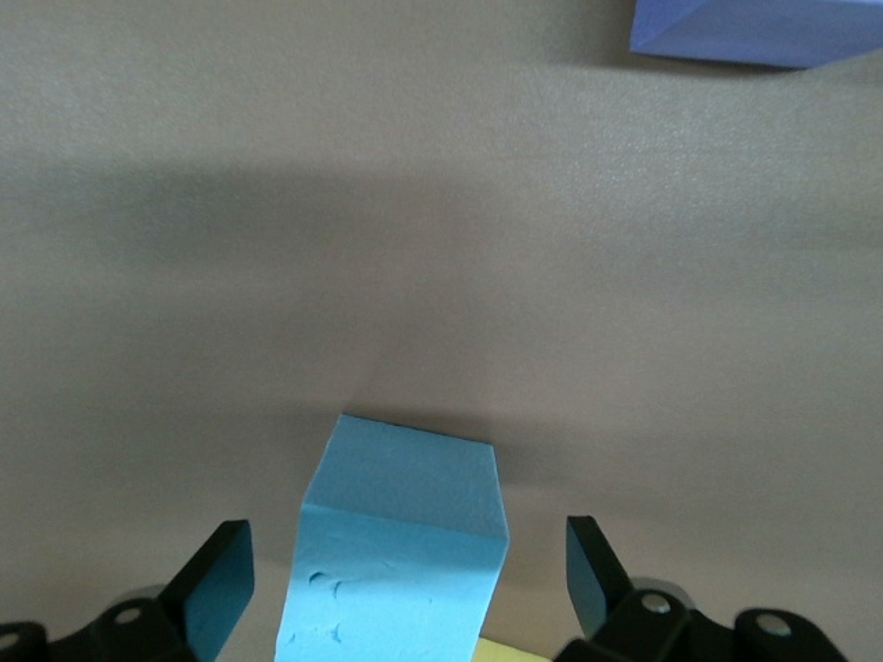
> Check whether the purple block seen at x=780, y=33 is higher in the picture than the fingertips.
Yes.
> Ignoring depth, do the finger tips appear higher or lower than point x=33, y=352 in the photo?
Lower.
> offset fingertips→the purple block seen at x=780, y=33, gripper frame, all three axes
95 mm right / 138 mm up / 15 mm back.
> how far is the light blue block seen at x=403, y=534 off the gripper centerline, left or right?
1 mm left.
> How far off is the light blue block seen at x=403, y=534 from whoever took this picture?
Roughly 151 mm.
